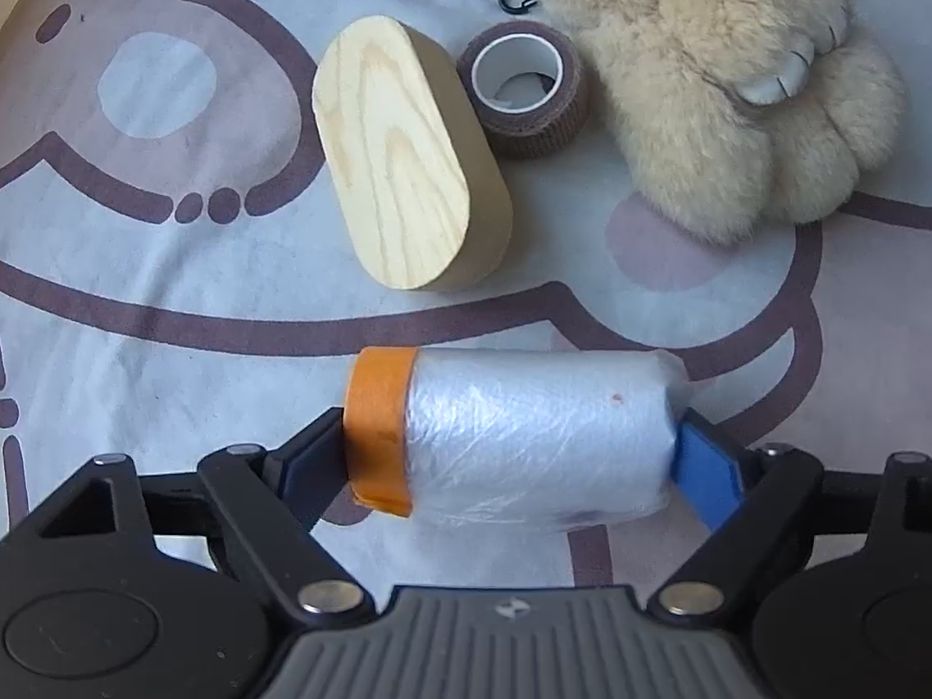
**Printed on a clear overhead transparency and flipped over, which side of the beige plush toy would the oval wooden block at (414, 172) show up on, left or right?
A: left
B: right**
B: right

**Looking at this photo directly, which side of the picture is the beige plush toy on, left or right?
A: right
B: left**
A: right

**To set a sponge in the same half of the image as the part of the bear-print cloth at (132, 268), should the robot put it in the left or right half?
A: left
B: right**
A: left

**Which side of the bear-print cloth at (132, 268) do I nudge, right or left, so it ends up farther from the middle of the image?
A: right
B: left**
A: right

